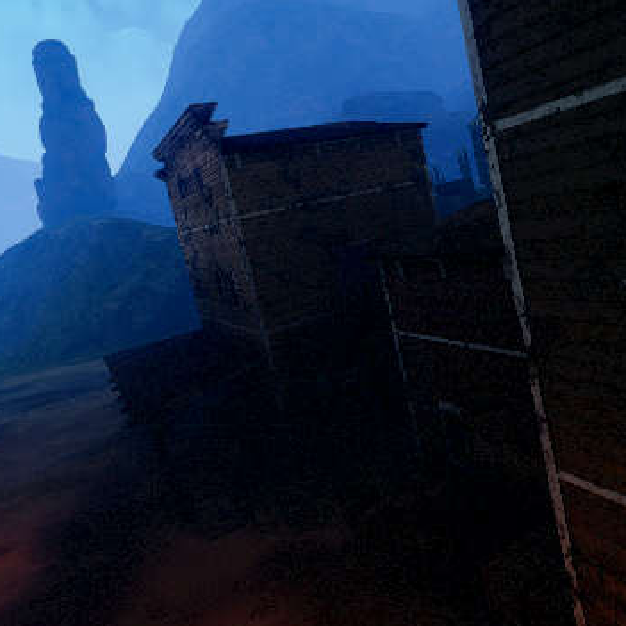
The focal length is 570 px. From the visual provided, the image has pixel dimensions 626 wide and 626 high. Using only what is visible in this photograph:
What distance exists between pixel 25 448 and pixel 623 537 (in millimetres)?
32551

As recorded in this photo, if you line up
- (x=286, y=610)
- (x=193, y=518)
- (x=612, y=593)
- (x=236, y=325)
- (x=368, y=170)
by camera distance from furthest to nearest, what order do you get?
(x=236, y=325), (x=368, y=170), (x=193, y=518), (x=286, y=610), (x=612, y=593)

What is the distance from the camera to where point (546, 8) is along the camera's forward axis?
470cm

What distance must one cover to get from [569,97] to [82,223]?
83410mm

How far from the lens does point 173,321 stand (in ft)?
197

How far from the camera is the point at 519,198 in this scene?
18.7 ft

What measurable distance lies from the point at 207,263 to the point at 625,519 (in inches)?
818

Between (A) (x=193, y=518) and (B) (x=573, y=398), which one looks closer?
(B) (x=573, y=398)

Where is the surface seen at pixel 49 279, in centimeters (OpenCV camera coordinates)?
(-3131, -453, 7503)

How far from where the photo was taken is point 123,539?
1950 centimetres

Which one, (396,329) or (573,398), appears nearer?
(573,398)

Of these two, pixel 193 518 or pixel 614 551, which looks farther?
pixel 193 518

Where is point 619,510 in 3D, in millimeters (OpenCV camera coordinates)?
(3184, 2050, 5677)

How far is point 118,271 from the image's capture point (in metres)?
65.9

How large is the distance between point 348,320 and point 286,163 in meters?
5.94

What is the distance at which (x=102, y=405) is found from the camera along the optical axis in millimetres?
37728

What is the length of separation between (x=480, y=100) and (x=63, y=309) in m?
66.5

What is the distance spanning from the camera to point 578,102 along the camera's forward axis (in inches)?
184

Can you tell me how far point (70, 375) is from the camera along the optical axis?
5124cm

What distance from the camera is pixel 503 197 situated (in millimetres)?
5887

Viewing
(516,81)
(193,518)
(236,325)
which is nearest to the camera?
(516,81)

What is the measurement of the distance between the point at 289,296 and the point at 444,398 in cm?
796

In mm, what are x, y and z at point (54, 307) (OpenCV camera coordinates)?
(-27502, -965, 67502)
